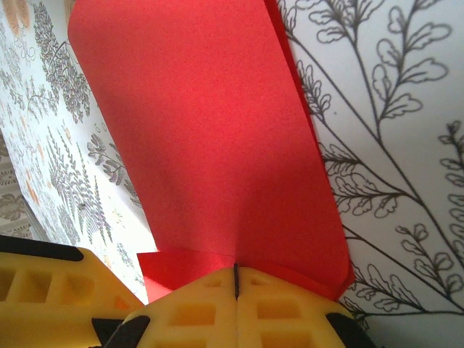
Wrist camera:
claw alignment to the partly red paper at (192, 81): 1 centimeter left; 6 centimeters up
